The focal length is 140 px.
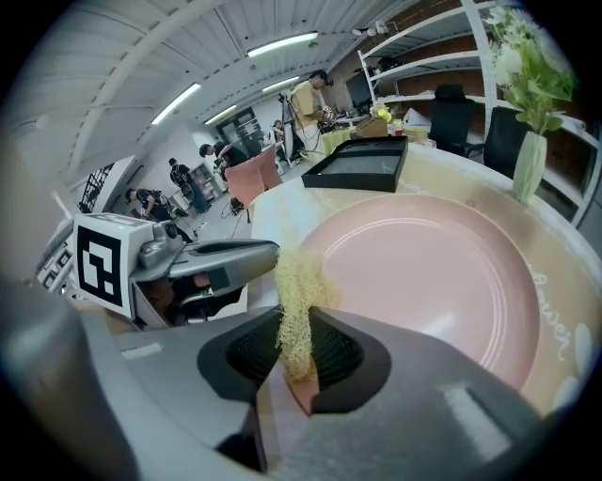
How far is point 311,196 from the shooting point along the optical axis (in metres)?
0.318

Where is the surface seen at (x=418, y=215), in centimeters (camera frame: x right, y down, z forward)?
(15.7, -2.7, 15.2)

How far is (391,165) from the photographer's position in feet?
0.930

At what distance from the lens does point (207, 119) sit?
359.2 centimetres

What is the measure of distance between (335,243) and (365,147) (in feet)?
1.287

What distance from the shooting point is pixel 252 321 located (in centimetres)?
7.8

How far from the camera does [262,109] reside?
3.674 metres

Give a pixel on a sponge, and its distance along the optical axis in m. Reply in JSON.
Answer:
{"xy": [293, 302], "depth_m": 0.106}

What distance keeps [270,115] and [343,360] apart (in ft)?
18.581

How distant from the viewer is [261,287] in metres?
0.181

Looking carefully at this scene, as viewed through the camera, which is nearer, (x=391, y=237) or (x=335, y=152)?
(x=391, y=237)

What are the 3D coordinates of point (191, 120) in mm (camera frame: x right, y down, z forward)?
(-3358, -3657, 3079)

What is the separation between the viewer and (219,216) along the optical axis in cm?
286.6

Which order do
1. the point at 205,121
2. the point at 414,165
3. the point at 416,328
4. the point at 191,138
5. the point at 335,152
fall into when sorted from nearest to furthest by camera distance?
1. the point at 416,328
2. the point at 414,165
3. the point at 335,152
4. the point at 191,138
5. the point at 205,121

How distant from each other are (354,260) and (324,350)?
0.101 meters

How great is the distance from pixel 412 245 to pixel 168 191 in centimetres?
527.5

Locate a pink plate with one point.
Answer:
[442,281]

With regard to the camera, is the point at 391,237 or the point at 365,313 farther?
the point at 391,237

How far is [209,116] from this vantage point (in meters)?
3.522

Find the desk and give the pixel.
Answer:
(557, 329)

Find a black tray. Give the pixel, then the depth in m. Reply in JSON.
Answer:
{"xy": [362, 161], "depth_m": 0.358}
